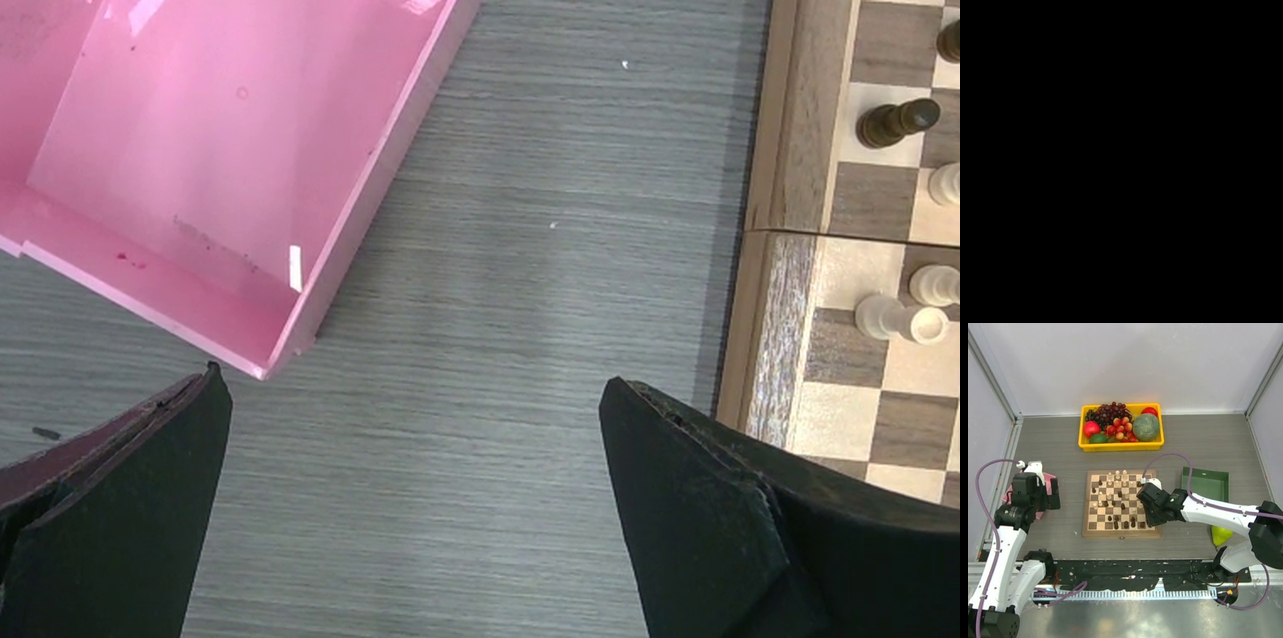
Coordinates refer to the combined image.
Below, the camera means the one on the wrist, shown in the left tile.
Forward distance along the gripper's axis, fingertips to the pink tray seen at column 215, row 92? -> Only counting the approach direction, the pink tray seen at column 215, row 92 is forward of the fingertip plane by 16.9cm.
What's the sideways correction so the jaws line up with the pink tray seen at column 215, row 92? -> The side-to-side move that centers the gripper on the pink tray seen at column 215, row 92 is 8.8cm left.
